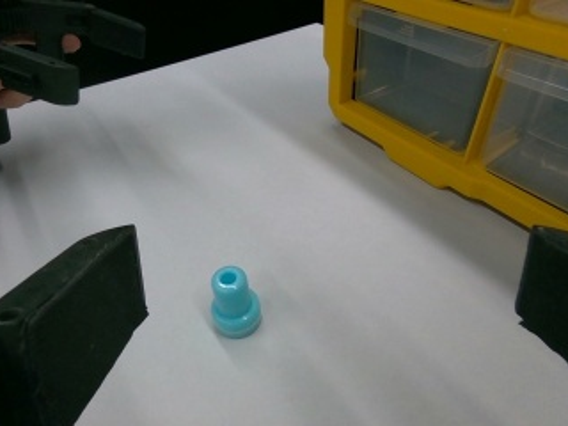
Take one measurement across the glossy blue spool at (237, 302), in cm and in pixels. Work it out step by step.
Actual size ≈ 2.4 cm
Endpoints: (212, 302), (258, 302)
Size in the image = 258 − 212 = 46 px
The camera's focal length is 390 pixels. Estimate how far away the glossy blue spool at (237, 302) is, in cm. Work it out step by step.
Distance = focal length × actual size ÷ size in the image = 390 × 2.4 ÷ 46 = 20.3 cm
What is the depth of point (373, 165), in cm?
30.9
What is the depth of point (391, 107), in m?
0.31
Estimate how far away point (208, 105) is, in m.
0.40
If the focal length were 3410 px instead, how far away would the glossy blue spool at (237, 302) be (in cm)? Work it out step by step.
Distance = focal length × actual size ÷ size in the image = 3410 × 2.4 ÷ 46 = 177.9 cm
